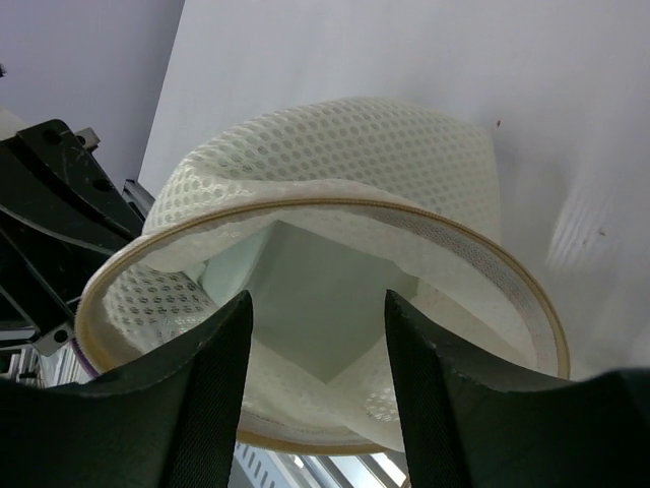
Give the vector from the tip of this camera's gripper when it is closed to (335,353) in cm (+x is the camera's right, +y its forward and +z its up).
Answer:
(0.7, 1.9, -2.5)

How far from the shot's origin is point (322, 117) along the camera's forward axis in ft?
0.472

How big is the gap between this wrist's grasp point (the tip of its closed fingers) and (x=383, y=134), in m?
0.068

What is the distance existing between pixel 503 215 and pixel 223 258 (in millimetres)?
160

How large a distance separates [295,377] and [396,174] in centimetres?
9.4

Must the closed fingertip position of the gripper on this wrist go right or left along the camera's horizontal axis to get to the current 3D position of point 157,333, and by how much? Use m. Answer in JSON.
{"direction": "left", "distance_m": 0.060}

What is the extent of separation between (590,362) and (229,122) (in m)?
0.405

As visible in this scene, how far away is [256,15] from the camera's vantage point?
0.438 meters

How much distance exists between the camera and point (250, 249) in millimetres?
139

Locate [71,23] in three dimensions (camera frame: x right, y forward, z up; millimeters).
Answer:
(-351, 548, 308)

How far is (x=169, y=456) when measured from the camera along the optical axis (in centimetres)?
6.9

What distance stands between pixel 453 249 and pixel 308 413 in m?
0.097

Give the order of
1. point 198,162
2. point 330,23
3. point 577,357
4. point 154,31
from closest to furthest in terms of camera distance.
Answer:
point 198,162
point 577,357
point 330,23
point 154,31

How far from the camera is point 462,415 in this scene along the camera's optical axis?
70 mm

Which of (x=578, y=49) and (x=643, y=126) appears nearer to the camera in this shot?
(x=643, y=126)

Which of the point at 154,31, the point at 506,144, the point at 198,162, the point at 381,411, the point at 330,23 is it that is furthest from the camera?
the point at 154,31

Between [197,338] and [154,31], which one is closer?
[197,338]

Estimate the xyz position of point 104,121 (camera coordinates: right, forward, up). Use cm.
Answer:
(-34.6, 62.1, 19.5)

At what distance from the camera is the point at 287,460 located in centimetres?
32.3

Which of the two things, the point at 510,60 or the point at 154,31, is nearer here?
the point at 510,60

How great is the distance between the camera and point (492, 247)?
5.09 inches

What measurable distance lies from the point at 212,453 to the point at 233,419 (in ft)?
0.068

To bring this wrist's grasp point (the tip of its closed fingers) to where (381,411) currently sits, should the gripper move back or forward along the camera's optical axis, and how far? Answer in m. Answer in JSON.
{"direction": "forward", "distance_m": 0.020}

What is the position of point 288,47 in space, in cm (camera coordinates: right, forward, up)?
(-3.3, 38.7, 19.4)

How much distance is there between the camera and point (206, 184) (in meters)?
0.123

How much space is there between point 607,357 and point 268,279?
16.1 cm

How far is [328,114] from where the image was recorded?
145 millimetres
